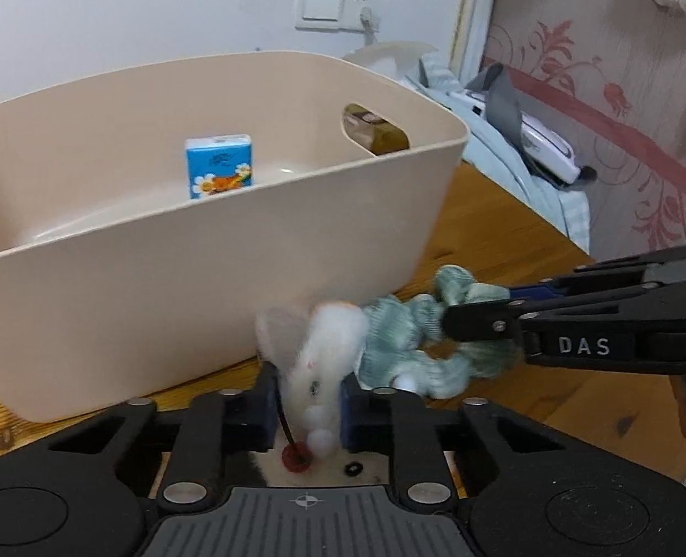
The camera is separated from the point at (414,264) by 259 mm.
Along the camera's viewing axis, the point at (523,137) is 569 mm out.
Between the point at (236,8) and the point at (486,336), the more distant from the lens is the point at (236,8).
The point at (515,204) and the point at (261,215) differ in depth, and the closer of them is the point at (261,215).
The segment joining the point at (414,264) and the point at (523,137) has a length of 440 mm.
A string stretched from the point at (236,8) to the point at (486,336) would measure 594 mm.
